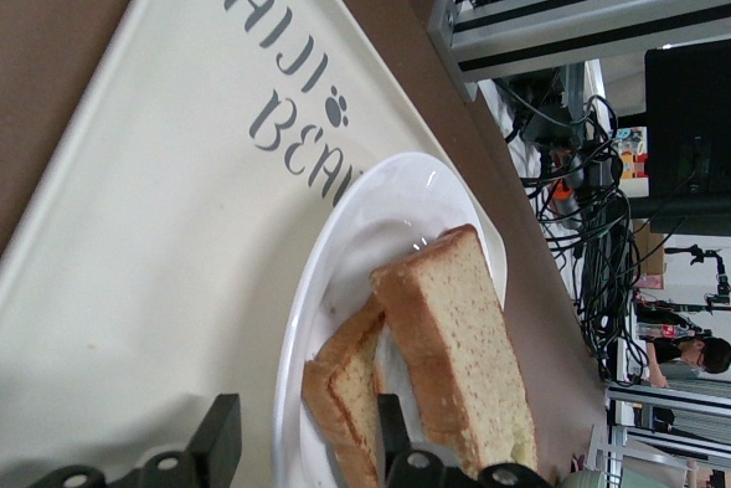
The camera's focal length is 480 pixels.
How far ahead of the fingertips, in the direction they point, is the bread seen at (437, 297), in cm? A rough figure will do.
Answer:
4
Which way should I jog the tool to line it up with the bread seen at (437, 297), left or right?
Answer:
right
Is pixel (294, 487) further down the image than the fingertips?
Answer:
yes
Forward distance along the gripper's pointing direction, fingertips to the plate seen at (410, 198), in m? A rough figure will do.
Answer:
0.10
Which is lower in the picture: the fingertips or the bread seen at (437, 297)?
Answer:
the fingertips
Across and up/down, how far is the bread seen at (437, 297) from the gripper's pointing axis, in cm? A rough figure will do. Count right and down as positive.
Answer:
+5, -3
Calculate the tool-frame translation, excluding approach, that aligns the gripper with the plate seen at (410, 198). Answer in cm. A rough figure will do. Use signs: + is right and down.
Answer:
+5, -8
